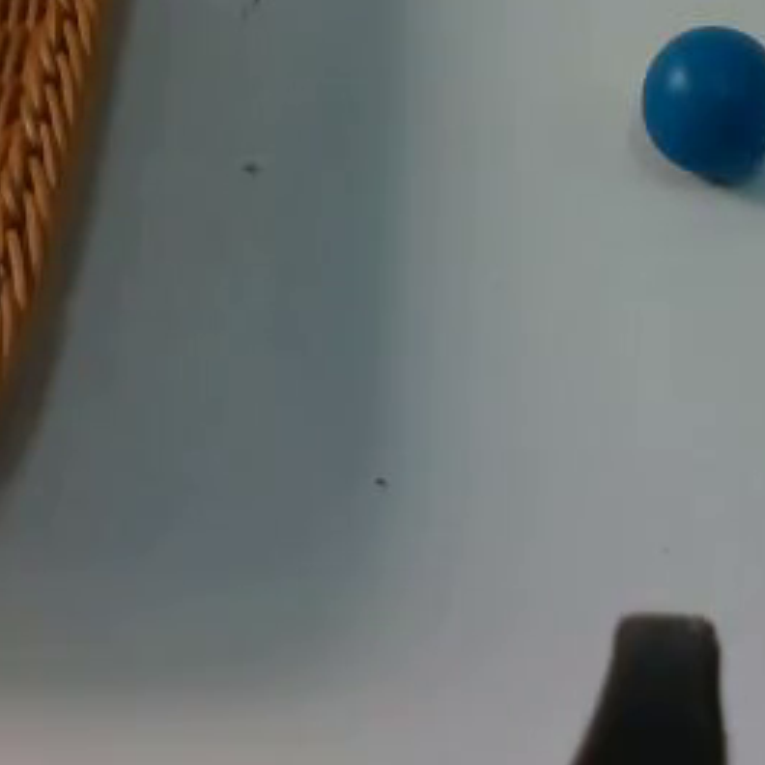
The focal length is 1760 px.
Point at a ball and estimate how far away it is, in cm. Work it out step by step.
Position in the image: (714, 102)
Edges: (681, 166), (746, 36)
Size in pixels = sqrt((746 - 681)**2 + (166 - 36)**2) = 145 px
Actual size ~ 4.2 cm
Distance = focal length * actual size / size in pixels = 1760 * 4.2 / 145 = 51.0 cm
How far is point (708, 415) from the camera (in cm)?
47.7
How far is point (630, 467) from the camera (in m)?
0.466
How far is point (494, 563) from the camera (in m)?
0.446
